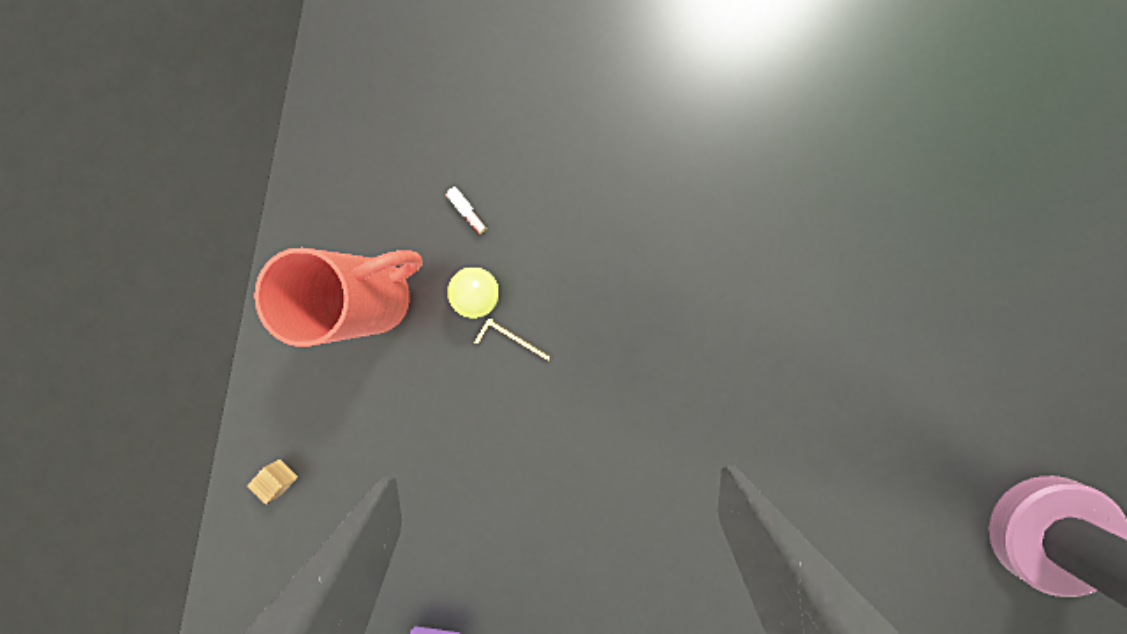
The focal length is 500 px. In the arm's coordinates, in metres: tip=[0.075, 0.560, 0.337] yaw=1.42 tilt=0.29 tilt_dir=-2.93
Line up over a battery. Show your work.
Battery: at (467, 212)
Spot straight below the gripper: (595, 342)
Offset right in the image ≈ -0.105 m
Offset up in the image ≈ 0.113 m
Image right, in the arm's axes = (cos(yaw), sin(yaw)) = (cos(1.42), sin(1.42)) = (0.150, 0.989)
Image up, in the arm's axes = (-sin(yaw), cos(yaw)) = (-0.989, 0.150)
Move = offset right × image right + offset up × image up = -0.105 × (0.150, 0.989) + 0.113 × (-0.989, 0.150) = (-0.128, -0.087) m
Goal = tip + move = (0.075, 0.560) + (-0.128, -0.087) = (-0.053, 0.473) m
Distance to move = √((-0.128)² + (-0.087)²) = 0.155 m
Lined up to begin with (within 0.02 m)? 0.155 ≥ 0.02, so no
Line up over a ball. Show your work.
Ball: at (472, 293)
Spot straight below the gripper: (595, 342)
Offset right in the image ≈ -0.095 m
Offset up in the image ≈ 0.045 m
Image right, in the arm's axes = (cos(yaw), sin(yaw)) = (cos(1.42), sin(1.42)) = (0.150, 0.989)
Image up, in the arm's axes = (-sin(yaw), cos(yaw)) = (-0.989, 0.150)
Move = offset right × image right + offset up × image up = -0.095 × (0.150, 0.989) + 0.045 × (-0.989, 0.150) = (-0.059, -0.087) m
Goal = tip + move = (0.075, 0.560) + (-0.059, -0.087) = (0.016, 0.473) m
Distance to move = √((-0.059)² + (-0.087)²) = 0.105 m
Lined up to begin with (within 0.02 m)? 0.105 ≥ 0.02, so no
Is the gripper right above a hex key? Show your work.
Hex key: at (511, 335)
Spot straight below the gripper: (595, 342)
Offset right in the image ≈ -0.072 m
Offset up in the image ≈ 0.008 m
Image right, in the arm's axes = (cos(yaw), sin(yaw)) = (cos(1.42), sin(1.42)) = (0.150, 0.989)
Image up, in the arm's axes = (-sin(yaw), cos(yaw)) = (-0.989, 0.150)
Move = offset right × image right + offset up × image up = -0.072 × (0.150, 0.989) + 0.008 × (-0.989, 0.150) = (-0.019, -0.070) m
Goal = tip + move = (0.075, 0.560) + (-0.019, -0.070) = (0.056, 0.490) m
Distance to move = √((-0.019)² + (-0.070)²) = 0.073 m
Lined up (within 0.02 m)? 0.073 ≥ 0.02, so no
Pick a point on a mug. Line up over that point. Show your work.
Mug: at (316, 294)
Spot straight below the gripper: (595, 342)
Offset right in the image ≈ -0.227 m
Offset up in the image ≈ 0.047 m
Image right, in the arm's axes = (cos(yaw), sin(yaw)) = (cos(1.42), sin(1.42)) = (0.150, 0.989)
Image up, in the arm's axes = (-sin(yaw), cos(yaw)) = (-0.989, 0.150)
Move = offset right × image right + offset up × image up = -0.227 × (0.150, 0.989) + 0.047 × (-0.989, 0.150) = (-0.081, -0.217) m
Goal = tip + move = (0.075, 0.560) + (-0.081, -0.217) = (-0.006, 0.343) m
Distance to move = √((-0.081)² + (-0.217)²) = 0.232 m
Lined up to begin with (within 0.02 m)? 0.232 ≥ 0.02, so no
